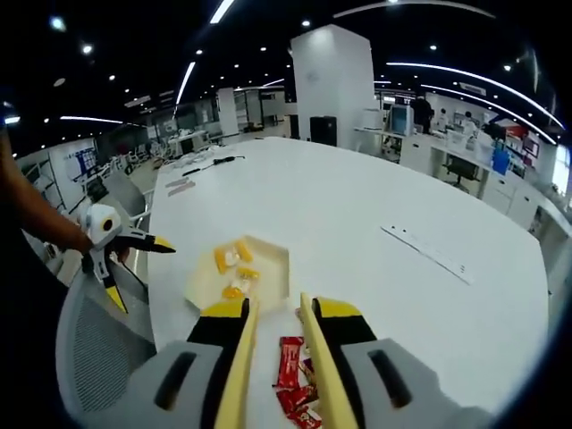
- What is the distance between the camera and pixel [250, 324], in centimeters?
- Its depth is about 7.3cm.
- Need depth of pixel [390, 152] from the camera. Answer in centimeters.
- The camera is 276.0cm from pixel [390, 152].
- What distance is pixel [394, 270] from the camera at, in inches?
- It's 13.1in away.
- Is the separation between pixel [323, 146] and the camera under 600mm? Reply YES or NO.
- NO
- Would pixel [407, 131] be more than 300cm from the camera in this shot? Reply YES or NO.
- NO
